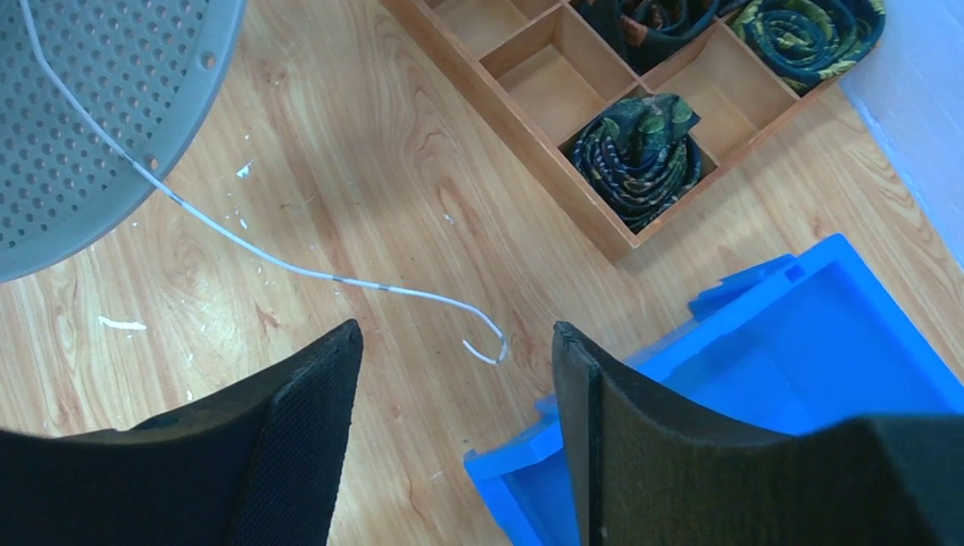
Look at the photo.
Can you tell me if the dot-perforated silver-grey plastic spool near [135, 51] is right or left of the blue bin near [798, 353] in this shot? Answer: left
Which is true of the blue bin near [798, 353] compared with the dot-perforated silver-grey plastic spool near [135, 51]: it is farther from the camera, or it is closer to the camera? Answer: farther
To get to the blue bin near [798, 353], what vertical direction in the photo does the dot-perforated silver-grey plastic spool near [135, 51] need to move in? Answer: down
